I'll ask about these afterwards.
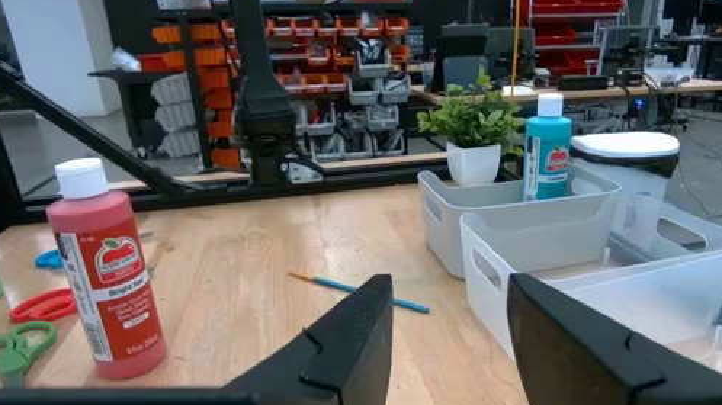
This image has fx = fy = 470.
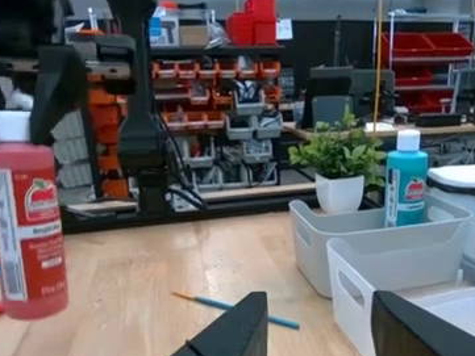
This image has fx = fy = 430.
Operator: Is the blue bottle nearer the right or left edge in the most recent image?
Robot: right
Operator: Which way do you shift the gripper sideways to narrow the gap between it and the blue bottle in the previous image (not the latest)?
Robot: right
